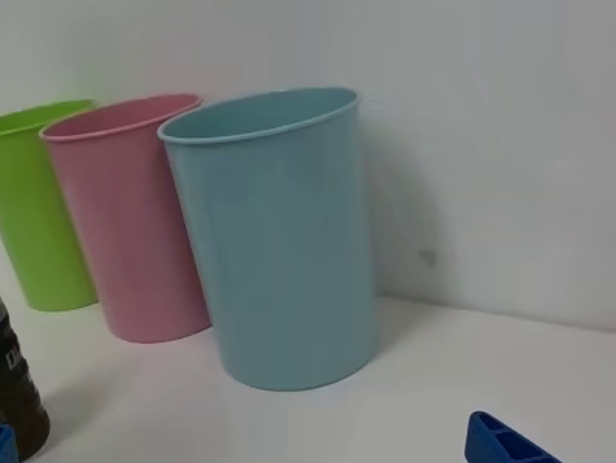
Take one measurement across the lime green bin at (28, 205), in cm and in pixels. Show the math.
Physical size ≈ 25.4 cm
Edges: (26, 108), (30, 306)
Apparent size = √((30 - 26)² + (306 - 108)²) = 198 px
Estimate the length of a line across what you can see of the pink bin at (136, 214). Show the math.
Physical size ≈ 26.4 cm
Edges: (120, 102), (130, 342)
Apparent size = √((130 - 120)² + (342 - 102)²) = 240 px
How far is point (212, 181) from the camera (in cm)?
44.6
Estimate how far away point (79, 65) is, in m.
0.756
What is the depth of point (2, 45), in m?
0.832
